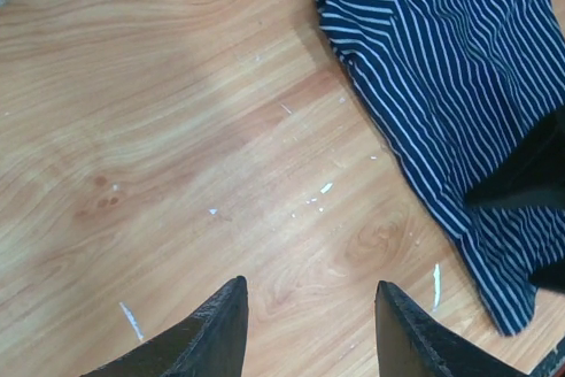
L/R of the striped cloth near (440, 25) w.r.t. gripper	Right
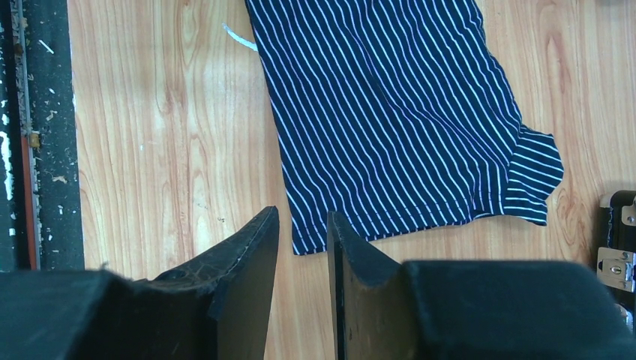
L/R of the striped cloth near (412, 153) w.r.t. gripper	Right
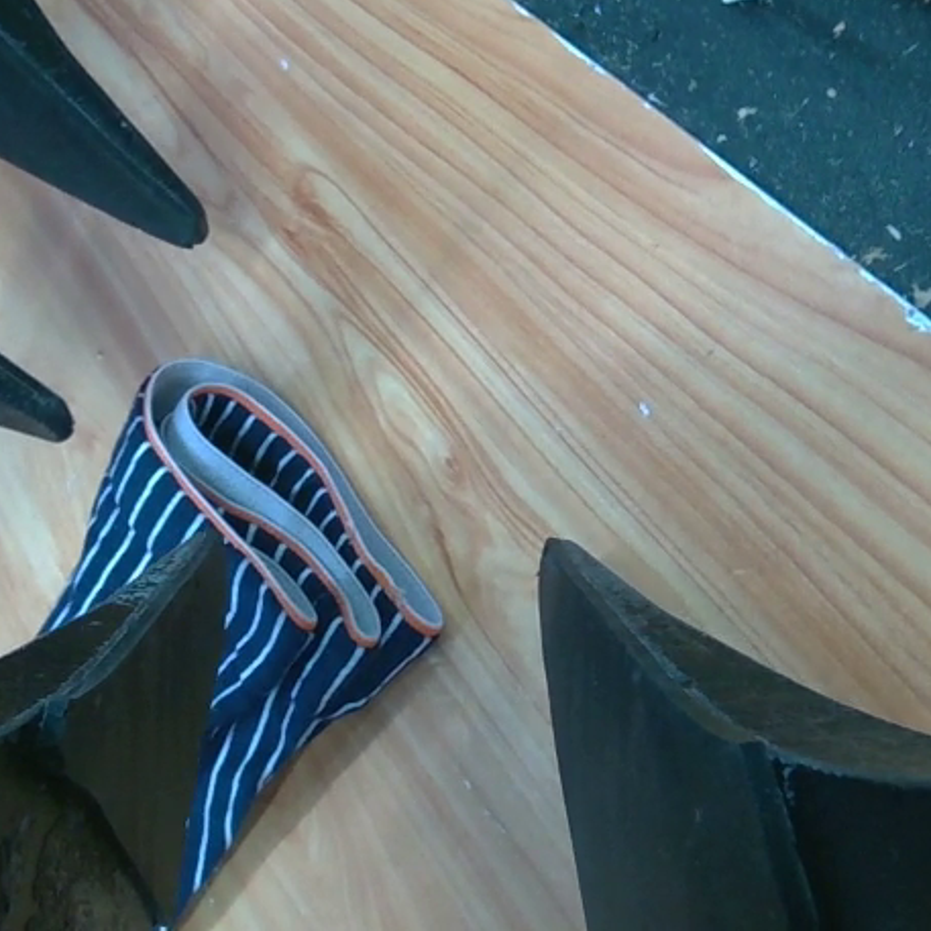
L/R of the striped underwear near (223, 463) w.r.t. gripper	Left
